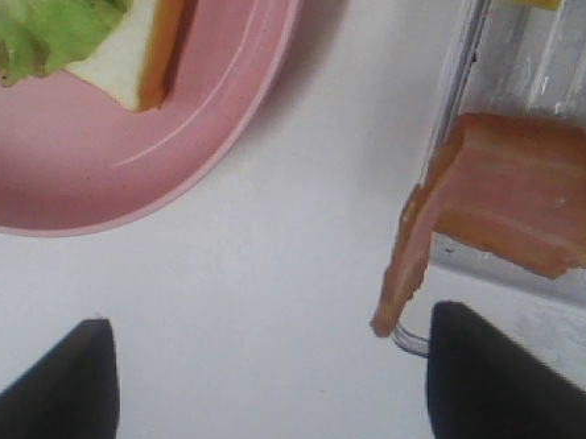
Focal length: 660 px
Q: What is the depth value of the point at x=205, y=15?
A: 0.218m.
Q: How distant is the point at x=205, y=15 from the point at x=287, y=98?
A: 0.039m.
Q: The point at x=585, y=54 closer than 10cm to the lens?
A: Nope.
